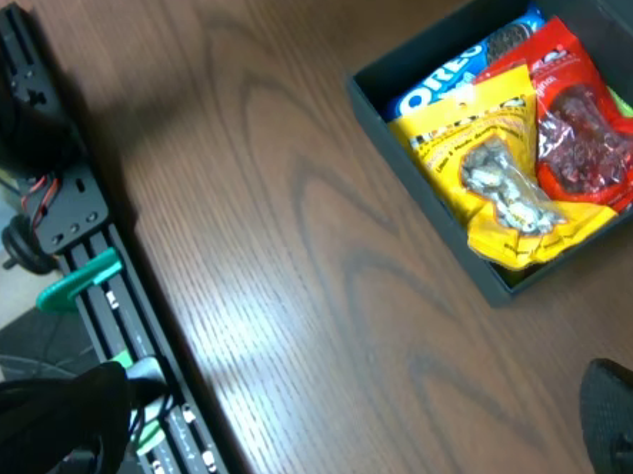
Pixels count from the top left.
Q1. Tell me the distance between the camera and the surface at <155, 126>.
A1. 46.9cm

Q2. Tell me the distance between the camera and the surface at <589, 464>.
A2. 31.9cm

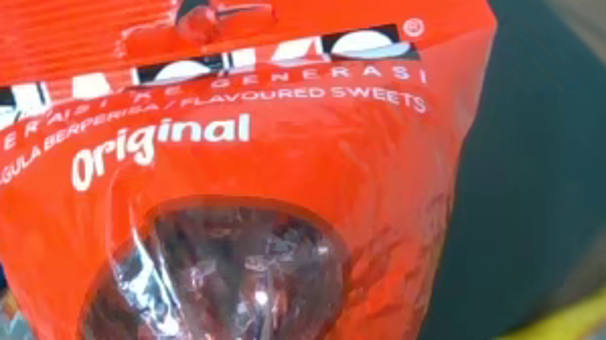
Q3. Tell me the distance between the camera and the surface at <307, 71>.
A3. 11.6cm

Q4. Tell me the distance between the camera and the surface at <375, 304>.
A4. 11.4cm

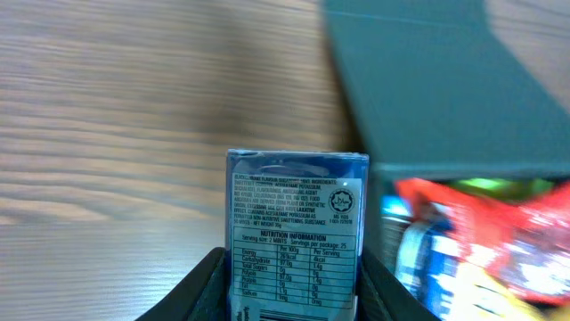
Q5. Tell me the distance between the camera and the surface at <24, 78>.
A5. 21.6cm

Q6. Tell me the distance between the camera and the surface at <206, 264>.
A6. 7.9cm

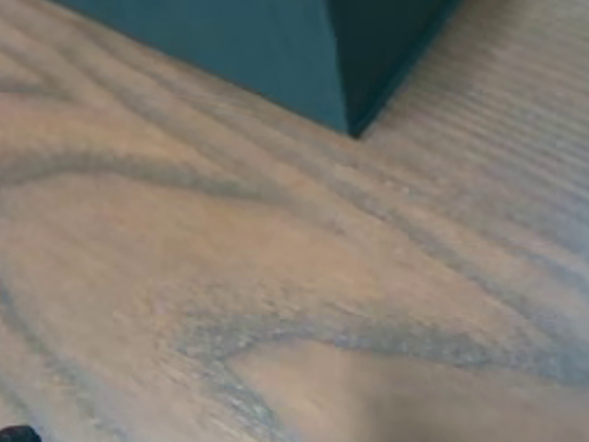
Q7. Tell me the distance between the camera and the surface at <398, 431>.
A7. 18.8cm

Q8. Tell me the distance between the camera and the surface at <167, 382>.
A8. 20.6cm

